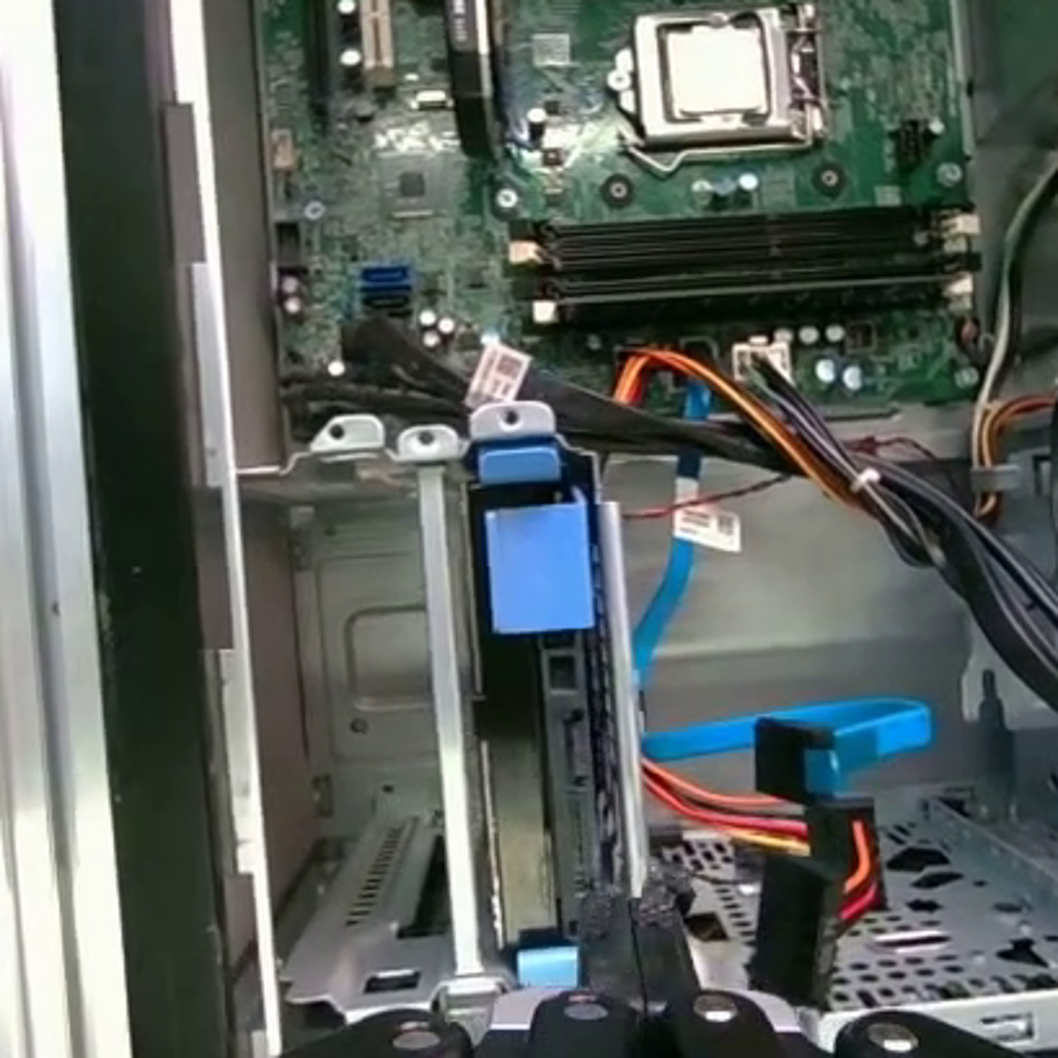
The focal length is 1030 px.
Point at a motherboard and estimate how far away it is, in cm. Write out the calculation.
Pixel: (578, 135)
Endpoints: (267, 156), (966, 156)
Span in pixels = 966 − 267 = 699 px
Actual span ≈ 24.4 cm
Depth = focal length × actual span / span in pixels = 1030 × 24.4 / 699 = 36.0 cm
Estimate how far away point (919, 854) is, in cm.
33.0
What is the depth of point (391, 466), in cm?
22.2
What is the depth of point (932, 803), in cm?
35.6
